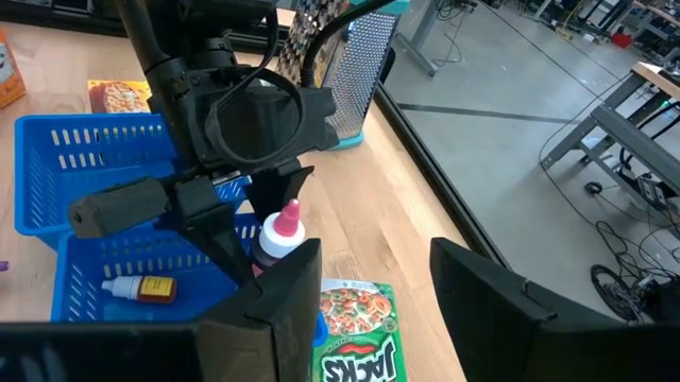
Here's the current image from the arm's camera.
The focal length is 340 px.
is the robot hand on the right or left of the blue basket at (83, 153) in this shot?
Right.
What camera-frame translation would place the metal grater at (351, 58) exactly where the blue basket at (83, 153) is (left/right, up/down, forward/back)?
Left by 9.3 inches, down by 4.4 inches, back by 3.1 inches.
